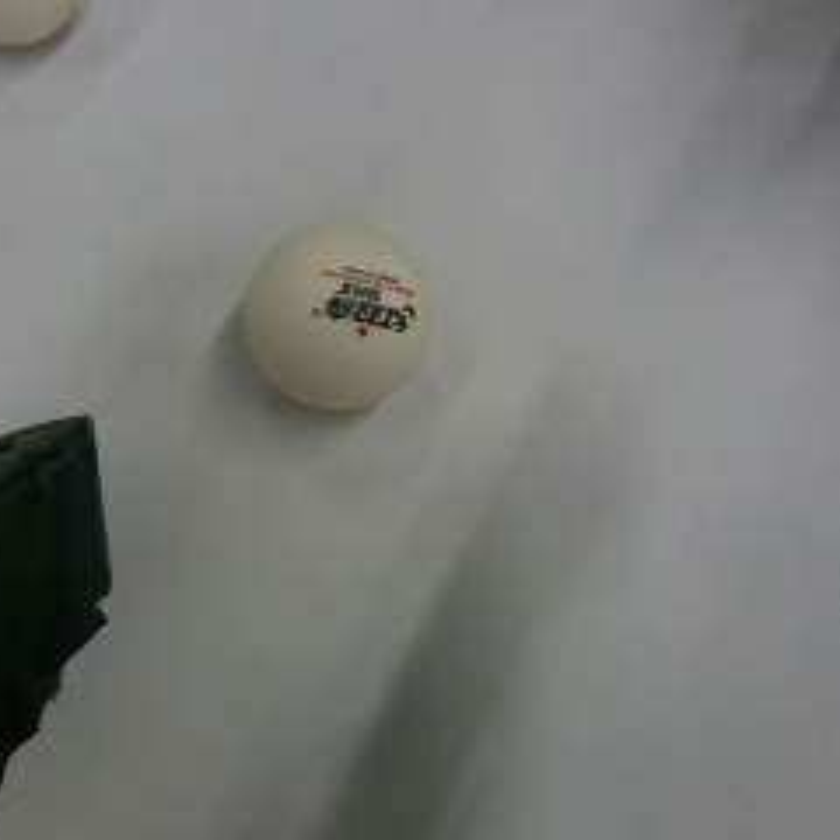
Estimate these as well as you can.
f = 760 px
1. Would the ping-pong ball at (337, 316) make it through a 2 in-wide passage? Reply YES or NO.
YES
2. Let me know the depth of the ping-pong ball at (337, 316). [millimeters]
About 146 mm
